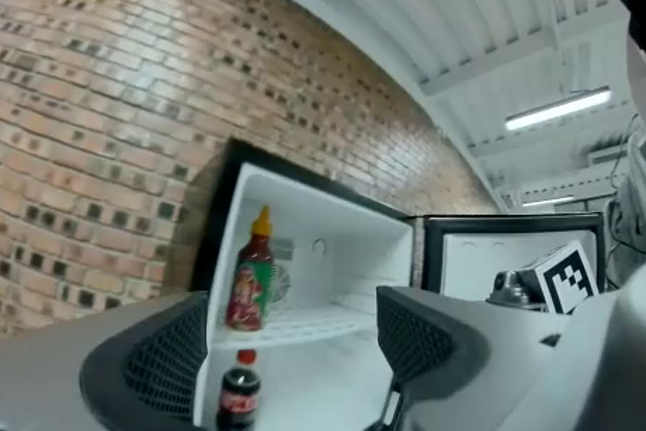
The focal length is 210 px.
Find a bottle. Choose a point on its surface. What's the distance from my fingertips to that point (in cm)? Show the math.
Where the fingertips would meet: pixel (307, 283), depth ≈ 11.0 cm
Bottle: pixel (250, 291), depth ≈ 26.9 cm
Forward = object depth - fingertip depth = 26.9 - 11.0 = 15.9 cm
Right of the fingertips ≈ -6.6 cm
Down from the fingertips ≈ 9.1 cm
Distance = √(forward² + right² + down²) = √(15.9² + (-6.6)² + 9.1²) = 19.5 cm
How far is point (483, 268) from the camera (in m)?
0.312
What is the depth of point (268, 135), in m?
0.828
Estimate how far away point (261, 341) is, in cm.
23.4
